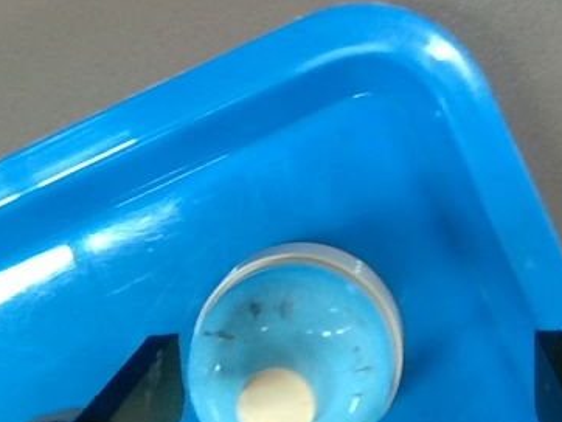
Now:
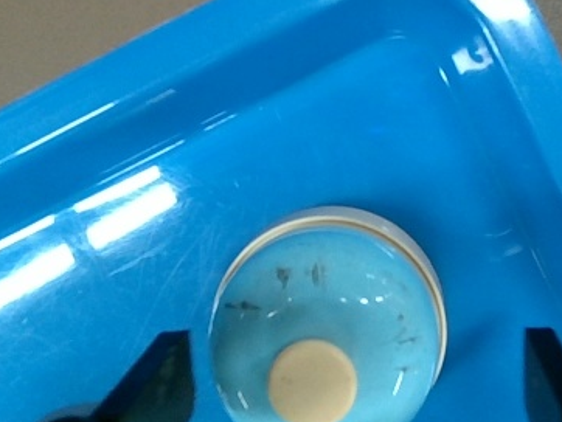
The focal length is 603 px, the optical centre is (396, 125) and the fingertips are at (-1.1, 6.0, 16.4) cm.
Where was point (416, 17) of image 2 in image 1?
[383, 80]
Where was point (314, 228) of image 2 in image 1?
[285, 265]
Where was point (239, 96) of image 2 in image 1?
[226, 143]
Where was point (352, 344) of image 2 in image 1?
[313, 372]
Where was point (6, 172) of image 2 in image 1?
[26, 203]
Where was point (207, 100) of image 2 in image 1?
[197, 146]
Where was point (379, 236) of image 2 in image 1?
[342, 273]
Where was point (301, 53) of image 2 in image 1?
[281, 109]
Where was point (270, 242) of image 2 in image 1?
[247, 276]
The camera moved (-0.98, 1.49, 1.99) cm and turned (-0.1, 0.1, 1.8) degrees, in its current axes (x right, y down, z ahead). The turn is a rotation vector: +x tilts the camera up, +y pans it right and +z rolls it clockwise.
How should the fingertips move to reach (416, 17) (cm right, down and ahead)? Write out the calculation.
In image 1: (383, 80)
Lens distortion: small
Without the rotation = (383, 80) rotated by (0.1, -0.1, -1.8) degrees = (381, 79)
Disparity in y = 79 - 17 = 62 px
Pixels from centre = 79 - 125 = -46 px
Depth = (focal length · move down - pixels from centre · move ahead) / disparity = (603 · 1.49 - (-46) · 1.99) / 62 = (898.47 - (-91.54)) / 62 = 990.01 / 62 = 16.0 cm
Right of the camera = (x - centre x) · depth / focal length = (416 - 396) · 16.0 / 603 = 0.5 cm
Down from the camera = (y - centre y) · depth / focal length = (17 - 125) · 16.0 / 603 = -2.9 cm
Offset = (right, down, depth) - fingertips = (0.5, -2.9, 16.0) - (-1.1, 6.0, 16.4) = (1.6, -8.9, -0.4) cm
Between the fingers? no
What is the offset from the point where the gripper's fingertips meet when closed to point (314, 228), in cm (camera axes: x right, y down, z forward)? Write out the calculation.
In image 1: (285, 265)
Lens distortion: small
Without the rotation = (285, 265) rotated by (0.1, -0.1, -1.8) degrees = (288, 267)
Disparity in y = 267 - 228 = 39 px
Pixels from centre = 267 - 125 = 142 px
Depth = (focal length · move down - pixels from centre · move ahead) / disparity = (603 · 1.49 - 142 · 1.99) / 39 = (898.47 - 282.58) / 39 = 615.89 / 39 = 15.8 cm
Right of the camera = (x - centre x) · depth / focal length = (314 - 396) · 15.8 / 603 = -2.1 cm
Down from the camera = (y - centre y) · depth / focal length = (228 - 125) · 15.8 / 603 = 2.7 cm
Offset = (right, down, depth) - fingertips = (-2.1, 2.7, 15.8) - (-1.1, 6.0, 16.4) = (-1.0, -3.3, -0.6) cm
Between the fingers? no
